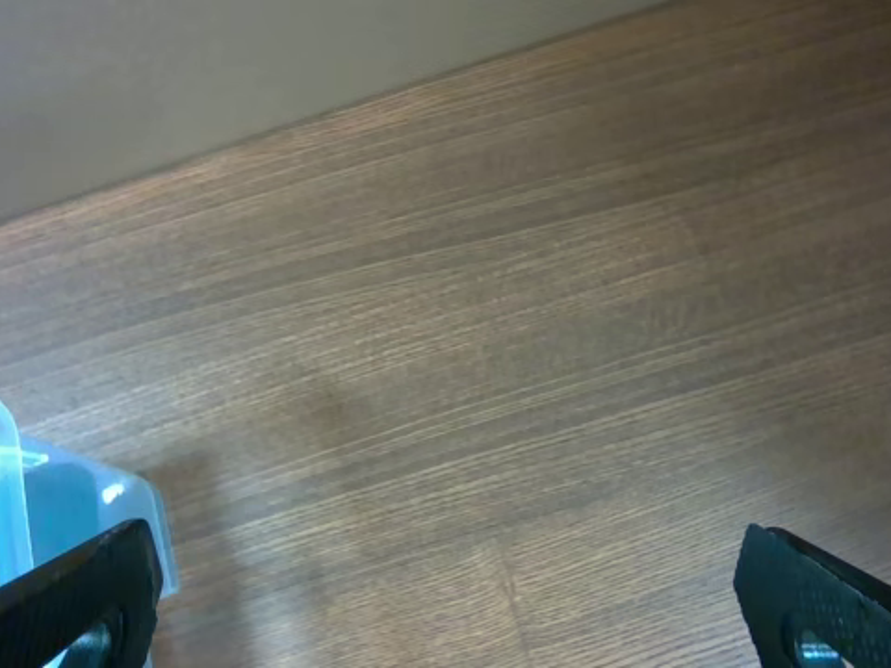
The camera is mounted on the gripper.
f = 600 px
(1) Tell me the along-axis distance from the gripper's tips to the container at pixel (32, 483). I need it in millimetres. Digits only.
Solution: 100
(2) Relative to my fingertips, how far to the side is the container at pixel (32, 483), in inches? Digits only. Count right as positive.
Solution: -6.1
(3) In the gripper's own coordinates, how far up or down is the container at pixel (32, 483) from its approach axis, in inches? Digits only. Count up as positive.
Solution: -2.7
